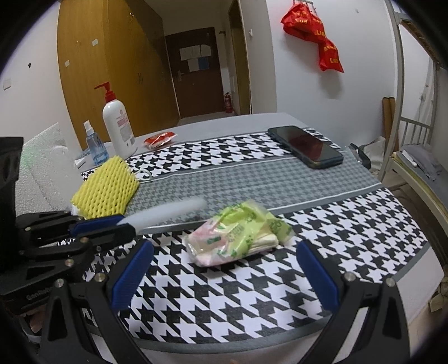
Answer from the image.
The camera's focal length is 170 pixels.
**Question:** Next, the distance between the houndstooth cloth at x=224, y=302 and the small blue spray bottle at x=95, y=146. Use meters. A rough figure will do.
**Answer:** They're about 0.48 meters apart.

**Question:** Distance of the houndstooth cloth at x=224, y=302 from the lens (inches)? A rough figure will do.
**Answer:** Its depth is about 5 inches.

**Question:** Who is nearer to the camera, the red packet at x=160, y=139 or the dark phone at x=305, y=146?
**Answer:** The dark phone is closer to the camera.

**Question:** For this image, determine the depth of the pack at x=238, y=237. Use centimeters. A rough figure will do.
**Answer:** Somewhere near 13 centimeters.

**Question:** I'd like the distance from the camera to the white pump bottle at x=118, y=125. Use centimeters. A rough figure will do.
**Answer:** Roughly 32 centimeters from the viewpoint.

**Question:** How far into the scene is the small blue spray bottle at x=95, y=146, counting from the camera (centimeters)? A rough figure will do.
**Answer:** I'd say 36 centimeters.

